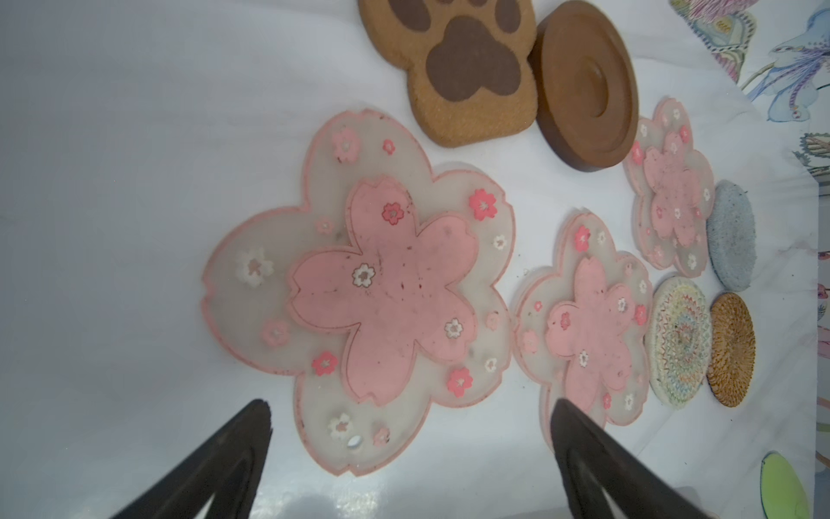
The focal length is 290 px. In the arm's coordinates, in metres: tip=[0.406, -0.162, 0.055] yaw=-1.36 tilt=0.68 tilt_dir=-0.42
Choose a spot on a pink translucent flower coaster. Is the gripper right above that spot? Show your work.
Pink translucent flower coaster: at (359, 292)
Spot straight below the gripper: (365, 376)
Gap right in the image ≈ -0.003 m
Gap up in the image ≈ 0.037 m
Image right, in the arm's axes = (cos(yaw), sin(yaw)) = (cos(-1.36), sin(-1.36)) = (0.209, -0.978)
Image up, in the arm's axes = (-sin(yaw), cos(yaw)) = (0.978, 0.209)
Move = gap right × image right + gap up × image up = -0.003 × (0.209, -0.978) + 0.037 × (0.978, 0.209) = (0.036, 0.011) m
New position = tip + move = (0.406, -0.162) + (0.036, 0.011) = (0.442, -0.151) m
Length of the move = √(0.036² + 0.011²) = 0.038 m
Lined up (within 0.02 m)? 0.038 ≥ 0.02, so no
